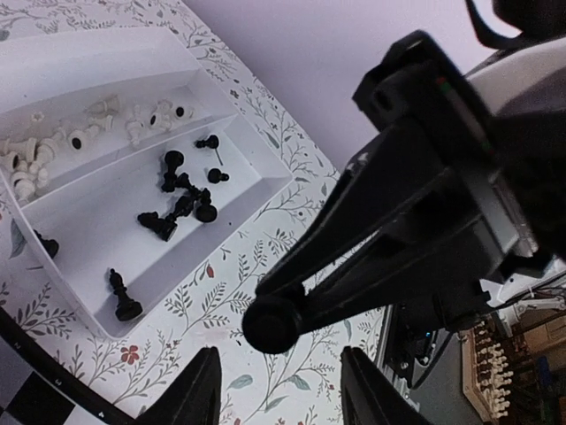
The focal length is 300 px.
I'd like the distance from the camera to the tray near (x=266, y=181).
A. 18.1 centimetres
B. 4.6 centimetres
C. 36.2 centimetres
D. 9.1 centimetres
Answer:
C. 36.2 centimetres
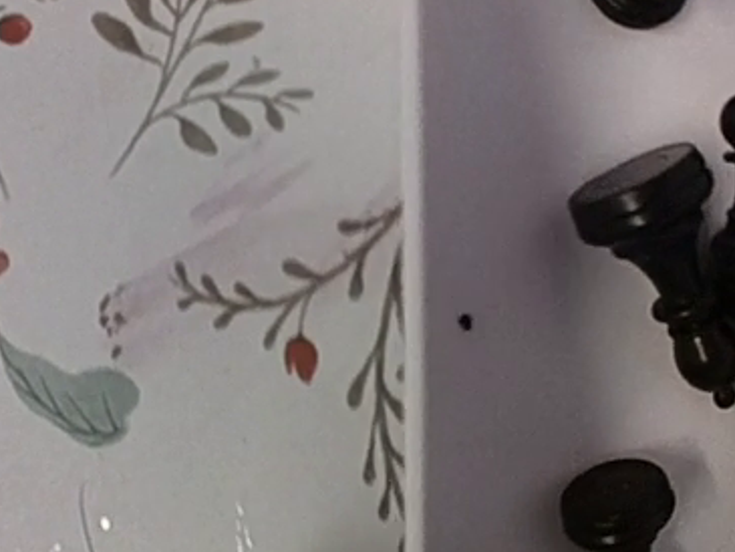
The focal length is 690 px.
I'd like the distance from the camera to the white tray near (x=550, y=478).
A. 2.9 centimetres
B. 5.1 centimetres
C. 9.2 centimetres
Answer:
C. 9.2 centimetres
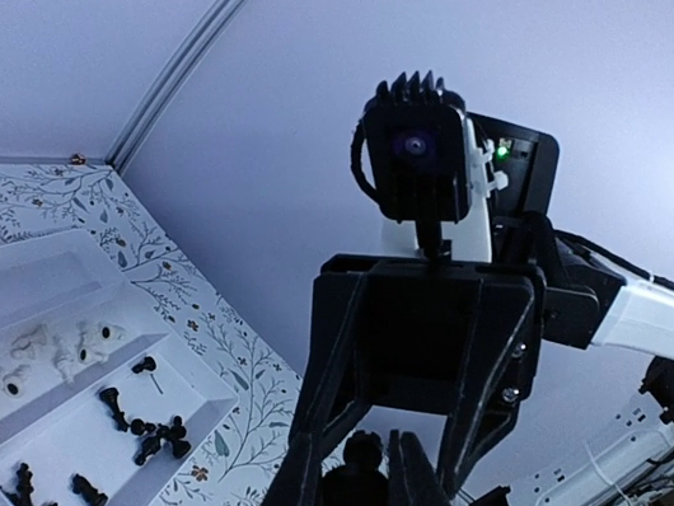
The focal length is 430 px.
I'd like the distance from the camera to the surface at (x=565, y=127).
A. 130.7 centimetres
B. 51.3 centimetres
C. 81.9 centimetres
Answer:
B. 51.3 centimetres
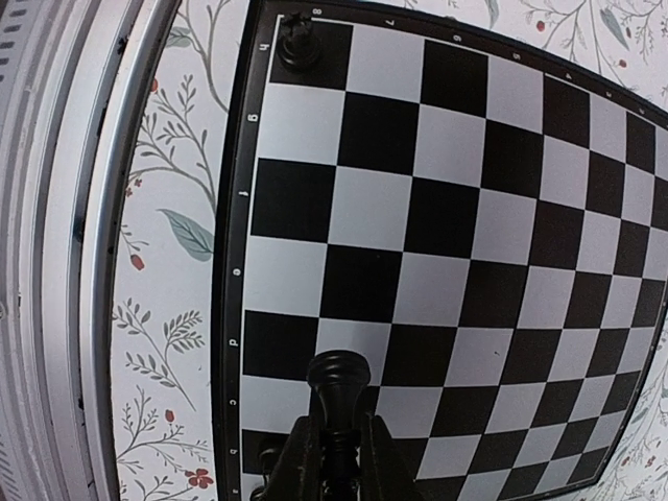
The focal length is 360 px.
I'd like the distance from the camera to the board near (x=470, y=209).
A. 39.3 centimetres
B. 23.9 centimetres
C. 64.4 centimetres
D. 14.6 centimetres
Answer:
D. 14.6 centimetres
